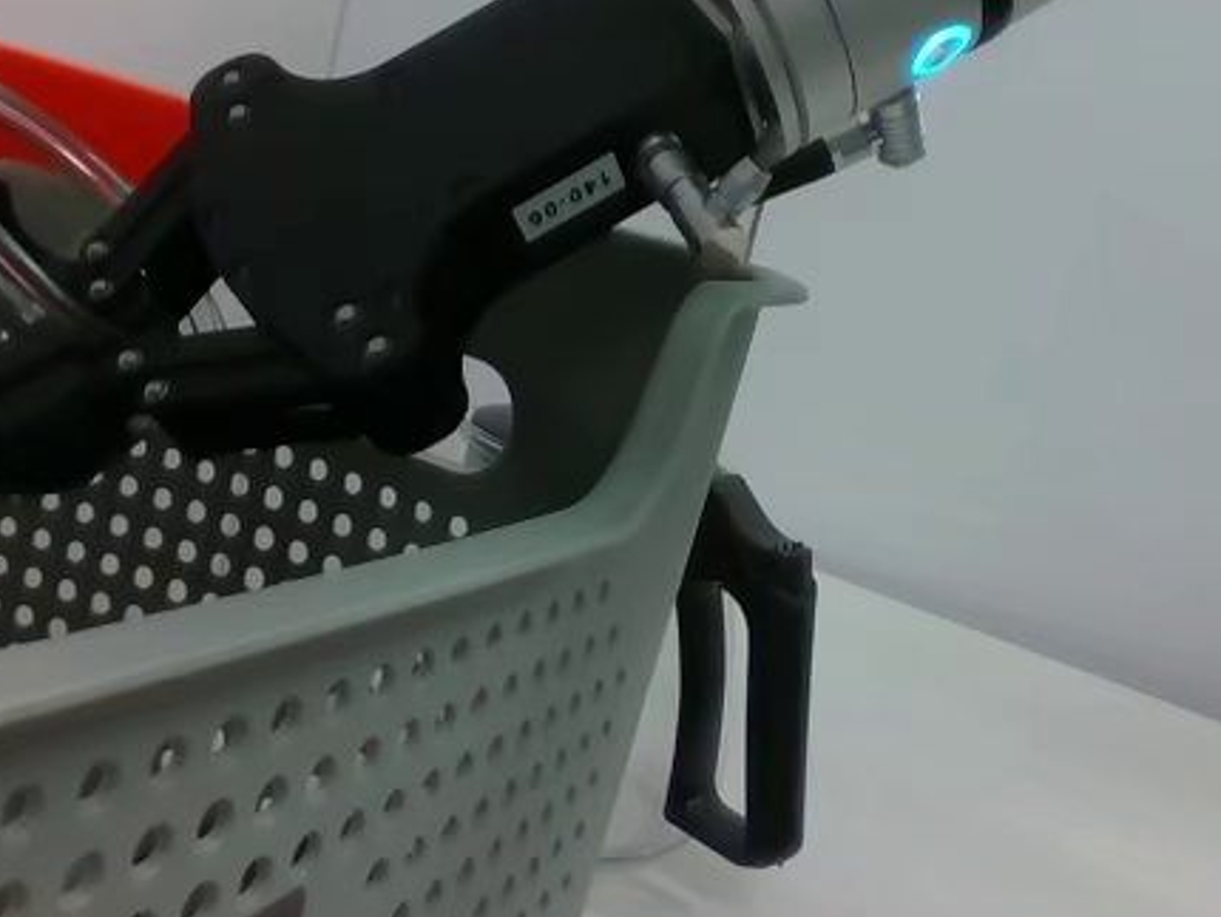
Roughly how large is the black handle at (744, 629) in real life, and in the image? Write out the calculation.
Real size ≈ 10.4 cm
Edges: (732, 860), (752, 497)
Apparent size = sqrt((752 - 732)^2 + (860 - 497)^2) = 364 px
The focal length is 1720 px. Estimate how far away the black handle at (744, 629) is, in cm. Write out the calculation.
Distance = focal length * real size / apparent size = 1720 * 10.4 / 364 = 49.1 cm
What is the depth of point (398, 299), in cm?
30.4
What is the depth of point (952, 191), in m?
0.899
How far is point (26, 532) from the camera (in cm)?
43.1
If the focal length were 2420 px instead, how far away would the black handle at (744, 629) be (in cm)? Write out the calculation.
Distance = focal length * real size / apparent size = 2420 * 10.4 / 364 = 69.1 cm
